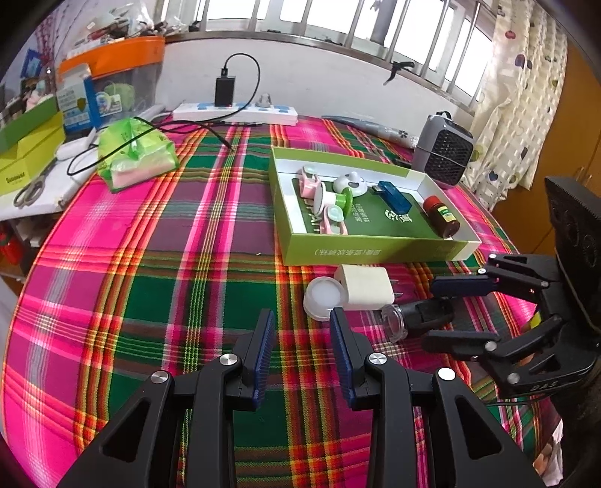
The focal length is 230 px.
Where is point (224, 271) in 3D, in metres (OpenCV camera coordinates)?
(-0.056, 0.012, 0.166)

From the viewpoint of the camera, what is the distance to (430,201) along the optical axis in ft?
0.878

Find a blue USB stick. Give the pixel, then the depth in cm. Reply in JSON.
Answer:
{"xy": [394, 195], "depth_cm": 26.6}

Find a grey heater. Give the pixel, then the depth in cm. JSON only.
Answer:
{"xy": [443, 150], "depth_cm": 31.6}

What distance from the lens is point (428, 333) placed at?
0.127 metres

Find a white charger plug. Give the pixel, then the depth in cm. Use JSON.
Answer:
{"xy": [366, 287], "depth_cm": 15.9}

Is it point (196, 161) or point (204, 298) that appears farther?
point (196, 161)

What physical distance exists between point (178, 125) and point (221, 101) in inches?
3.82

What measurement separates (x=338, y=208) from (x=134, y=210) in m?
0.203

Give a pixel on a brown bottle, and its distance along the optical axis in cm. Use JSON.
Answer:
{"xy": [441, 218], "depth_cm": 24.8}

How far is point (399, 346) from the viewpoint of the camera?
15.3 centimetres

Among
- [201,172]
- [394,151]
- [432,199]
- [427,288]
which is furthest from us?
[394,151]

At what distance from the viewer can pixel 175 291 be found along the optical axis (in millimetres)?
147

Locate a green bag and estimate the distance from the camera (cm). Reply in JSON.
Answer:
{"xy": [135, 152], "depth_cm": 18.7}

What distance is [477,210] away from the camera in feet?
1.228

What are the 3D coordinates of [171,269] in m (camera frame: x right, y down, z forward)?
(-0.098, 0.011, 0.157)

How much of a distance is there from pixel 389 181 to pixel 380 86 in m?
0.493

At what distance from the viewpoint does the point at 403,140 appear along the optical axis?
0.475 metres

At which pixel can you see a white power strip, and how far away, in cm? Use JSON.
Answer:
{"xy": [268, 116], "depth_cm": 39.2}

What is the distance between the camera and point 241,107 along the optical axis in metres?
0.386

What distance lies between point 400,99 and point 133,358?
85.6cm

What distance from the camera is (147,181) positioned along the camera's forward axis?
219 mm

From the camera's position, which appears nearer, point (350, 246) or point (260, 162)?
point (350, 246)
